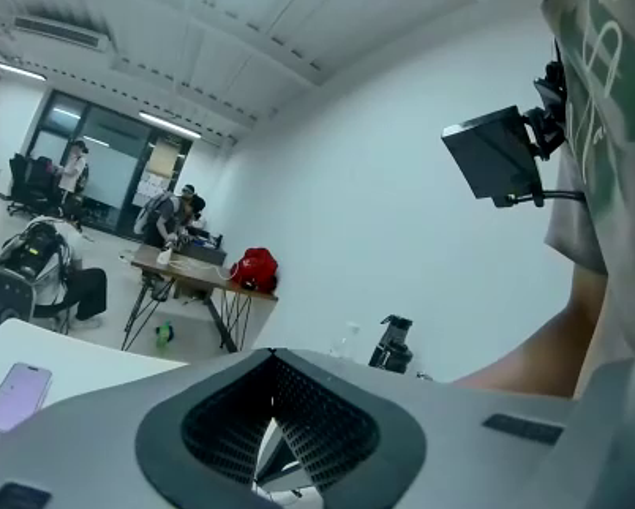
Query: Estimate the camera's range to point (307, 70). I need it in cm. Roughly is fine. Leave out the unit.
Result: 197
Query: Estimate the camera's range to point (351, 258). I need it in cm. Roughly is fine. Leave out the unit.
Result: 127
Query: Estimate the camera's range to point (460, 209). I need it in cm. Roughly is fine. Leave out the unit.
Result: 90
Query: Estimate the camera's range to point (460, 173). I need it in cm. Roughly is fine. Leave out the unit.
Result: 92
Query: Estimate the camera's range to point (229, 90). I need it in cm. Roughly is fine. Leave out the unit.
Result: 271
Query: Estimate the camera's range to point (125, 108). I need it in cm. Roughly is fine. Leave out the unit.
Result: 307
